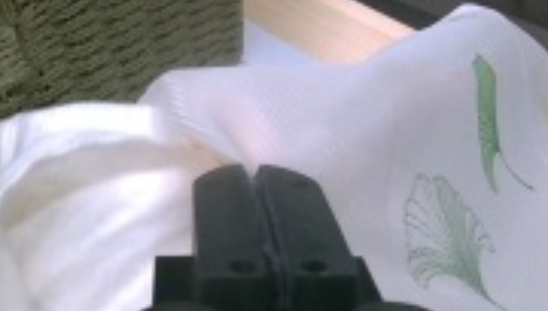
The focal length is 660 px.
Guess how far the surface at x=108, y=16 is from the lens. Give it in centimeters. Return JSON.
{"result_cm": 35.5}
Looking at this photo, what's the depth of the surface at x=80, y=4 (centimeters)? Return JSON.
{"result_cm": 33.8}
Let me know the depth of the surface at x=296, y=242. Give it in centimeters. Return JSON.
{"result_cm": 8.7}
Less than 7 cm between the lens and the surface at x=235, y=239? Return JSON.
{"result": false}
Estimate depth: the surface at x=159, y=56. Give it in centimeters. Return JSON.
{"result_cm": 39.9}
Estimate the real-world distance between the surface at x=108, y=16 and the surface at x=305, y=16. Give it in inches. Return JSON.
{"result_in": 8.1}
